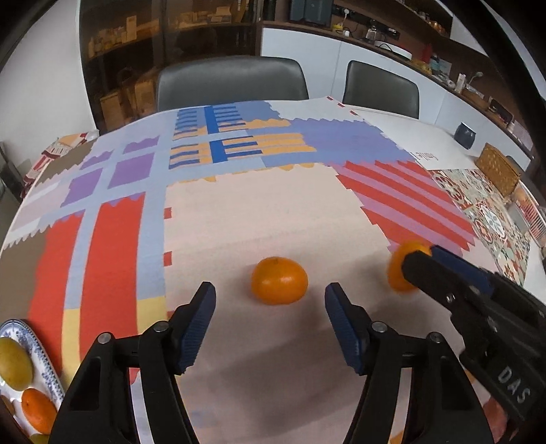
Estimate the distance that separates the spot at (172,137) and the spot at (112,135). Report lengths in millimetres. Around 171 millimetres.
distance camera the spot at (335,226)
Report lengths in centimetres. Around 18.0 centimetres.
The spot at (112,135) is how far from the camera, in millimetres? Around 293 millimetres.
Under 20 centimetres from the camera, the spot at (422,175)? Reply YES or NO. NO.
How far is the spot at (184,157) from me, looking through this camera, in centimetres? Around 23.4 centimetres.
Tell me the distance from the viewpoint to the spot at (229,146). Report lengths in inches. Around 10.0 inches.
